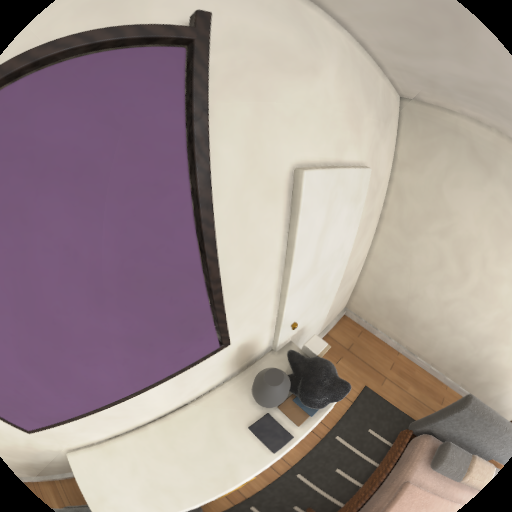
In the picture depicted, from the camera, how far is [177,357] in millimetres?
538

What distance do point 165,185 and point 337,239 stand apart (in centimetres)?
91.5

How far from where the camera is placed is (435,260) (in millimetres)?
1330

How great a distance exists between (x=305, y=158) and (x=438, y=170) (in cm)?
150.8

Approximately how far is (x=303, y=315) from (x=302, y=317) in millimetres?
18

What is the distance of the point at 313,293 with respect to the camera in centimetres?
111.9

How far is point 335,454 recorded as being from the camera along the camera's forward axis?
1020 millimetres

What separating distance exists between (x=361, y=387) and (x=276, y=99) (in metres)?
2.478

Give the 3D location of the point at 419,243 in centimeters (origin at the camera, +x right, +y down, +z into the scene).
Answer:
(158.3, -12.1, 143.3)

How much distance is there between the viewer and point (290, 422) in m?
0.812

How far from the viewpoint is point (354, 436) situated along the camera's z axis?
3.737 feet

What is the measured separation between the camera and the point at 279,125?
18.96 inches

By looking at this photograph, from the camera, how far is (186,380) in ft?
2.529

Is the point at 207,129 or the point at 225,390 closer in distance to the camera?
the point at 207,129

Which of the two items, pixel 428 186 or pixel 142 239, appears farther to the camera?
pixel 428 186

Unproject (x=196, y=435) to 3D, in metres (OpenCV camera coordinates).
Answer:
(-0.328, 0.989, 0.722)

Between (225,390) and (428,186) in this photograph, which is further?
(428,186)

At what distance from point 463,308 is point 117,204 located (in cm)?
256.4

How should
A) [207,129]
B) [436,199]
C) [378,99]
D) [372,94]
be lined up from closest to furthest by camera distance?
[207,129] < [372,94] < [378,99] < [436,199]

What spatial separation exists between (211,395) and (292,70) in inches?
60.84

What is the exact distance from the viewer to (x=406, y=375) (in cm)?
158.3

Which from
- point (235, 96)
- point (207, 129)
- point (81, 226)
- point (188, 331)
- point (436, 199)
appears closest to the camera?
point (81, 226)

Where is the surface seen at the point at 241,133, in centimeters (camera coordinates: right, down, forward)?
(-3.6, -30.8, 42.6)
